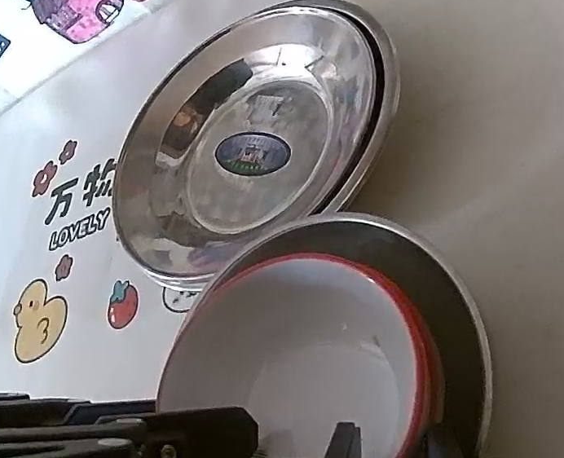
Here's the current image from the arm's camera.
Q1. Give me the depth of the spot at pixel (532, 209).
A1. around 8.8 in

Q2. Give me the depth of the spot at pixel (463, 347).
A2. around 6.2 in

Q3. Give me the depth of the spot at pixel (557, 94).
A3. around 9.4 in

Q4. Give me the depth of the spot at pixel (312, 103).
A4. around 12.2 in

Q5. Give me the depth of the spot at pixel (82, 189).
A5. around 16.8 in

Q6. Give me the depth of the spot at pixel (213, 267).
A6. around 10.4 in

